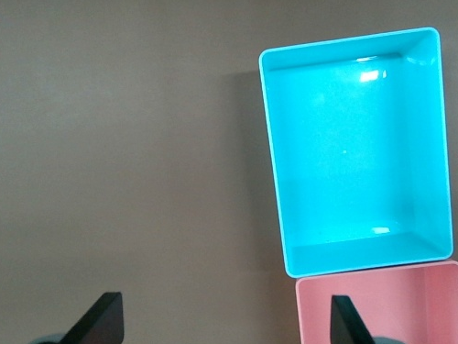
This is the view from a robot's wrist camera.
If I flick the pink bin @ (410, 305) sideways toward whichever left-or-right border of the image is closest, does it go left or right? right
If a grasp were aimed at the exact centre of this view, on which side of the gripper would the blue bin @ (355, 104) be, left or right? right
Hit the blue bin @ (355, 104) from its right side, as seen in the image: would it move toward the picture's middle? yes
